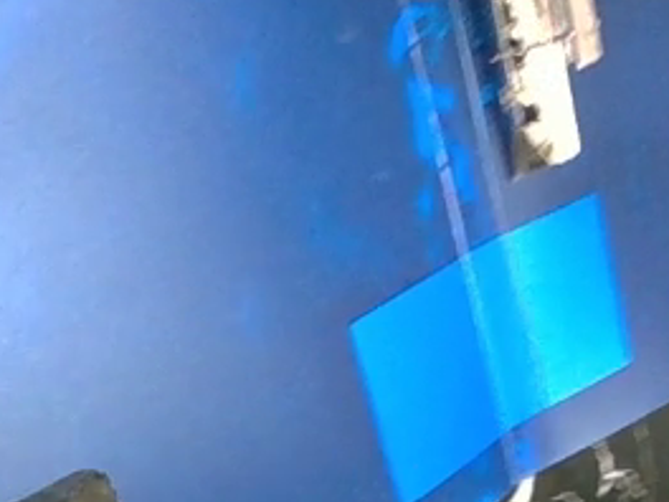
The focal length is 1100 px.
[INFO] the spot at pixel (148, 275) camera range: 12.5 inches
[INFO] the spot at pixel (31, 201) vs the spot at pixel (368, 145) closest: the spot at pixel (31, 201)
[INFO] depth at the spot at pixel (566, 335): 15.7 inches
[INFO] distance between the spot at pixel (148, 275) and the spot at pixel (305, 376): 2.4 inches
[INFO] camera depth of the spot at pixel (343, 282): 13.7 inches
